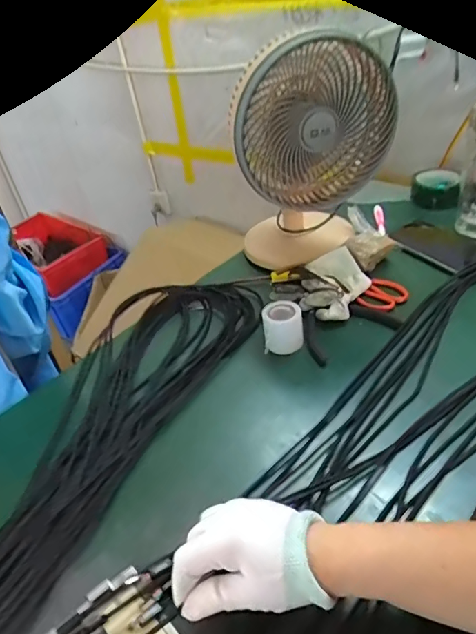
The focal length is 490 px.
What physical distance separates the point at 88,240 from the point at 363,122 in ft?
6.575

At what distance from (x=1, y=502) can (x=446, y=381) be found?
0.815 meters

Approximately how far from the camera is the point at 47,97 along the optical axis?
7.092 feet

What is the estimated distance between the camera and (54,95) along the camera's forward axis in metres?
2.117

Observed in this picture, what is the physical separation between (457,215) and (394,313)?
0.324 m

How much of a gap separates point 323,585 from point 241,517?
0.073m

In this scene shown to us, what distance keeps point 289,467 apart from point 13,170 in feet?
8.595

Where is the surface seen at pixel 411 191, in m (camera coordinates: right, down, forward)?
(0.359, -0.259, 1.010)

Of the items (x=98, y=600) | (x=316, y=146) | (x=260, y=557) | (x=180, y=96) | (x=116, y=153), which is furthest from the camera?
(x=116, y=153)

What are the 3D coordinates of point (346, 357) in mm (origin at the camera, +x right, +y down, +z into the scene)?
(141, 52, 633)

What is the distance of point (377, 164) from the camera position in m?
0.760

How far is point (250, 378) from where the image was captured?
2.006ft

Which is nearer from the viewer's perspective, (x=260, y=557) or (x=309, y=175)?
(x=260, y=557)

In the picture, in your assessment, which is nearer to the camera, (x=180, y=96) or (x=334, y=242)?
(x=334, y=242)

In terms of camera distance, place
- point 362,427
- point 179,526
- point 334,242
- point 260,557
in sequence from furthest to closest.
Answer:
point 334,242 > point 362,427 > point 179,526 > point 260,557

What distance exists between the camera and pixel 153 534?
0.455 meters

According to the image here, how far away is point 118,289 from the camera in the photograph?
5.368ft

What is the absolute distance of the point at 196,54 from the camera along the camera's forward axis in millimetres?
1536

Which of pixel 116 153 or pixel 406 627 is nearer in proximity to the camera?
pixel 406 627

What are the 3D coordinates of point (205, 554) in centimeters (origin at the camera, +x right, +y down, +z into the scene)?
(-2.3, 16.8, 34.4)

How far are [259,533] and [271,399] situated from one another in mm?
250

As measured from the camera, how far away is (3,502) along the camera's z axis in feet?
1.955

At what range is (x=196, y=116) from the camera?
1664 mm
